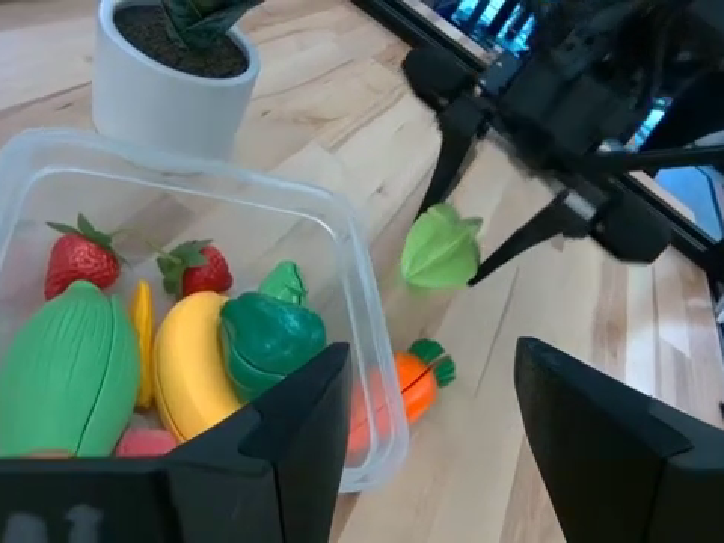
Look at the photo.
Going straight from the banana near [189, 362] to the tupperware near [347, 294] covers 3.4 inches.
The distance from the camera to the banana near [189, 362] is 8.8 inches.
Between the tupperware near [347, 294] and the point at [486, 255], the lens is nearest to the tupperware near [347, 294].
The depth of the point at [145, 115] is 11.8 inches.
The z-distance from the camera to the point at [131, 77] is 11.2 inches.
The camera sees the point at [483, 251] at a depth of 17.7 inches.
